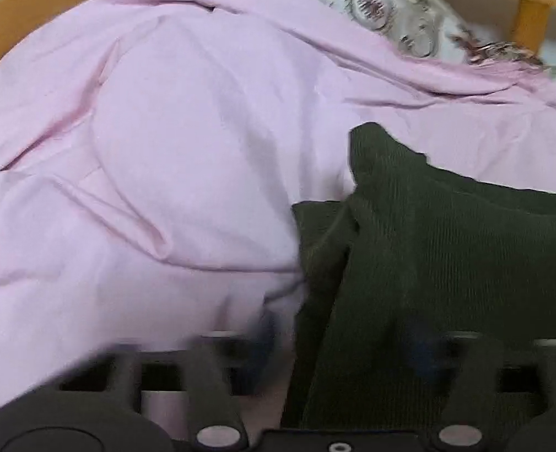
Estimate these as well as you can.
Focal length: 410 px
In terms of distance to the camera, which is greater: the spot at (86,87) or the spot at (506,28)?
Farther: the spot at (506,28)

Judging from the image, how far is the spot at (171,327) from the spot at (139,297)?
The distance is about 2.0cm.

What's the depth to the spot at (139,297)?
The depth is 18.1cm.

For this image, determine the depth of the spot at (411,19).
It's 45.5cm away.

